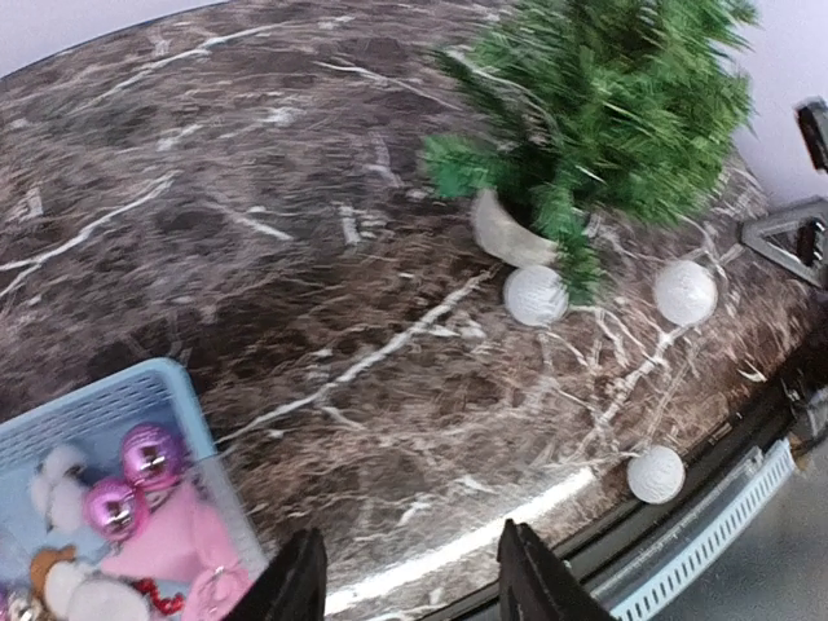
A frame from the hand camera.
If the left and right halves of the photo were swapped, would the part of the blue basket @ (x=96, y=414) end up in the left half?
no

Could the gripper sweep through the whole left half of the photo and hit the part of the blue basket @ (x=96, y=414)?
yes

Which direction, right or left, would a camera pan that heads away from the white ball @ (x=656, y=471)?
left

